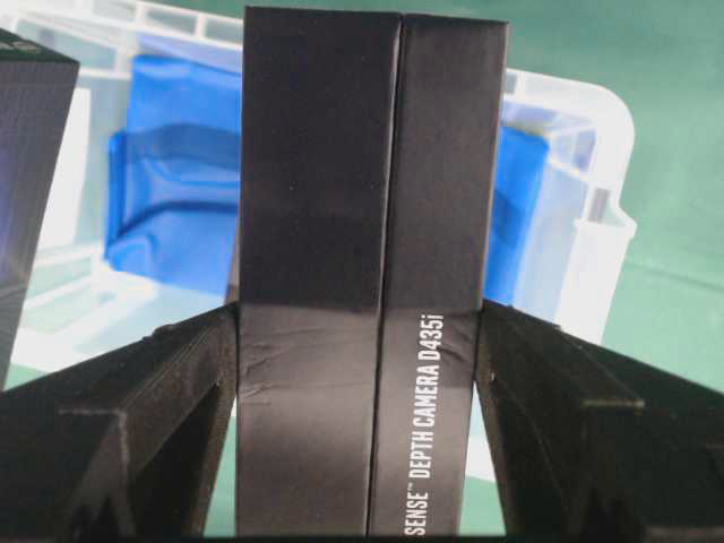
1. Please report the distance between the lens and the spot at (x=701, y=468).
approximately 79 mm
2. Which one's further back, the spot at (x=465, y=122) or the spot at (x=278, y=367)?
the spot at (x=278, y=367)
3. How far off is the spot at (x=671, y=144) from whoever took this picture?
approximately 473 mm
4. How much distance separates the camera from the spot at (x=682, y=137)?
approximately 471 mm
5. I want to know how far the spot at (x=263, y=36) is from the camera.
approximately 126 mm
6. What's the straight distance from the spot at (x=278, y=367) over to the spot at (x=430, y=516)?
approximately 45 mm
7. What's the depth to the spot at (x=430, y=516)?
approximately 155 mm
